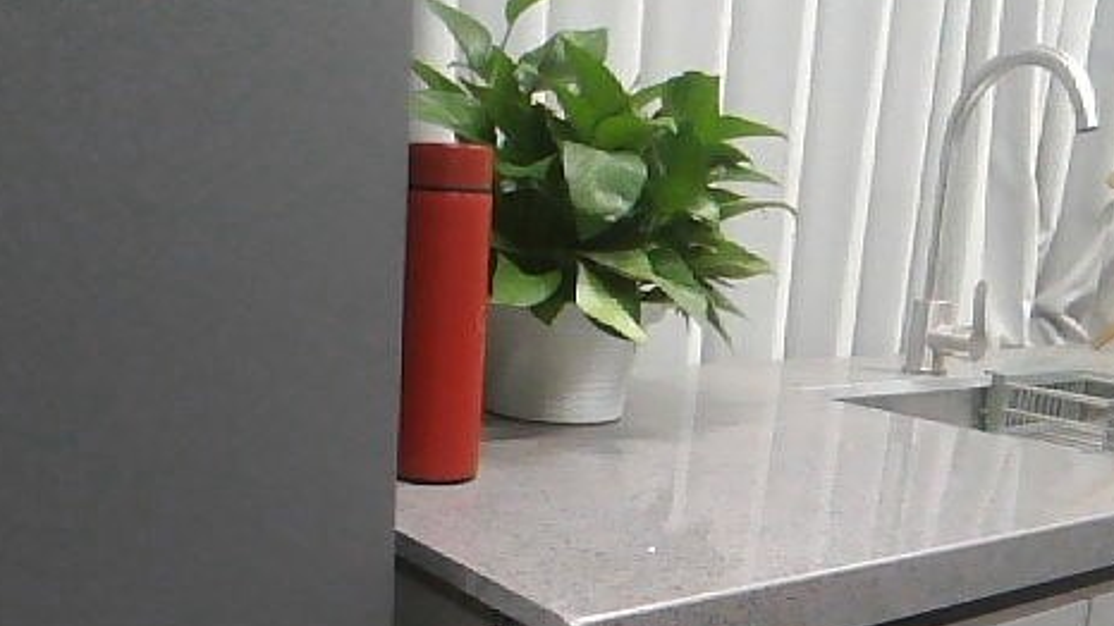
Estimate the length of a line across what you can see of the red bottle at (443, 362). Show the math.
Physical size ~ 23.9 cm
Opposite edges: (439, 484), (453, 143)
Apparent size = sqrt((453 - 439)**2 + (484 - 143)**2) = 341 px
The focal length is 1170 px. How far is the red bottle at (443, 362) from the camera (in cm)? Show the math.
Distance from the camera = focal length * physical size / apparent size = 1170 * 23.9 / 341 = 82.0 cm
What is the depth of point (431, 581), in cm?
69.4
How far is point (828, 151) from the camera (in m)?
1.58
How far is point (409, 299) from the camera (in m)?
0.81
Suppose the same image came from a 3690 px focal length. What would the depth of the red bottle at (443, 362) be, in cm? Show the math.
Distance from the camera = focal length * physical size / apparent size = 3690 * 23.9 / 341 = 258.6 cm
